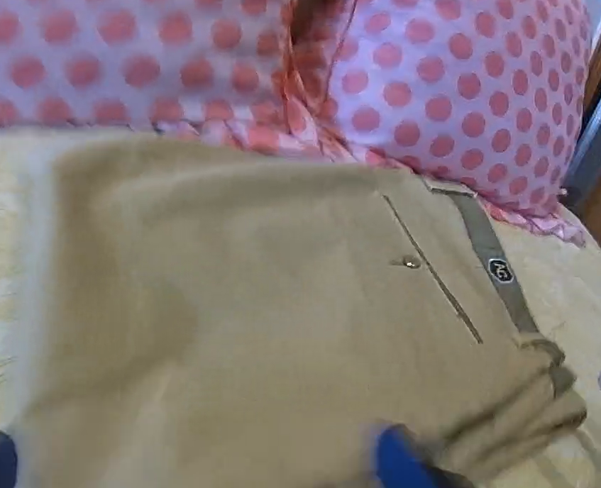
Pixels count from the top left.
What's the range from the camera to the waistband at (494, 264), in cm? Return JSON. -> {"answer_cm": 31.4}
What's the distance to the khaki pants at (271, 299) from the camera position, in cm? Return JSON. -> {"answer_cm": 20.6}
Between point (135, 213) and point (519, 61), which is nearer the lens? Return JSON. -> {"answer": "point (135, 213)"}
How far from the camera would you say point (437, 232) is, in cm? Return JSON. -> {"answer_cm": 31.4}
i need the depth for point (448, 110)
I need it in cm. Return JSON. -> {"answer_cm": 41.3}
